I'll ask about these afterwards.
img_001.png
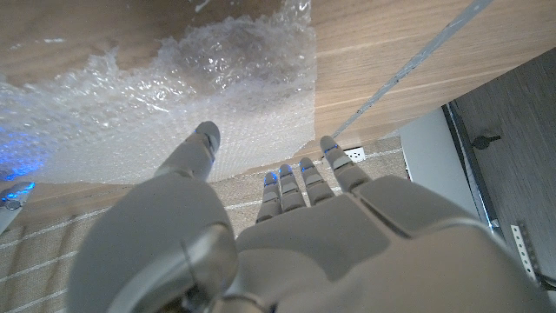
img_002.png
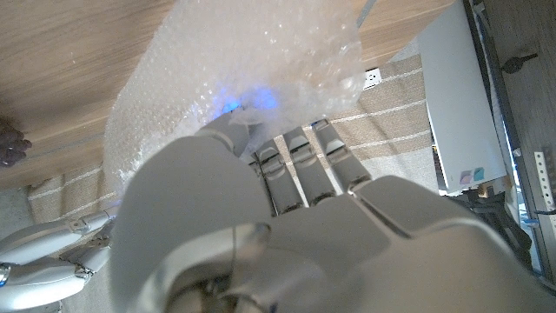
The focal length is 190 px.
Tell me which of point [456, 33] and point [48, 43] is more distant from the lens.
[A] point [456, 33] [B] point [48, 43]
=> A
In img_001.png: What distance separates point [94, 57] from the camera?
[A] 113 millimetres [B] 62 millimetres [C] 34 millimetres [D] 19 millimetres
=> A
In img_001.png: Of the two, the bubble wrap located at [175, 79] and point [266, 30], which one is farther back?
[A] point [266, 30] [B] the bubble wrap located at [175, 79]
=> B
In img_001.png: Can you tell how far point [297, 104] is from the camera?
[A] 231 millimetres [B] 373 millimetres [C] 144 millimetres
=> A
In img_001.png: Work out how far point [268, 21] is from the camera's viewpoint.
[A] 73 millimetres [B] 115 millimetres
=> B
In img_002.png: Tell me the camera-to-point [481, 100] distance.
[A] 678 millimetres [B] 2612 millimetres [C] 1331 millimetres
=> C
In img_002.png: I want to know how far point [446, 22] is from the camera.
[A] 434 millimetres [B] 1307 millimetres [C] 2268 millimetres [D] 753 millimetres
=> B
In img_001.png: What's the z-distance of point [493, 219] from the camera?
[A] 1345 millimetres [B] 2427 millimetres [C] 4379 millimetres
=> A
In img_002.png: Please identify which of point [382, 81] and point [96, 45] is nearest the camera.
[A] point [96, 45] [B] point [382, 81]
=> A
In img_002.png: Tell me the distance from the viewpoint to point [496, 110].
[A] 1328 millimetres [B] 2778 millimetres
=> A
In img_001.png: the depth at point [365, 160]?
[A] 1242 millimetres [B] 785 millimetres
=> B
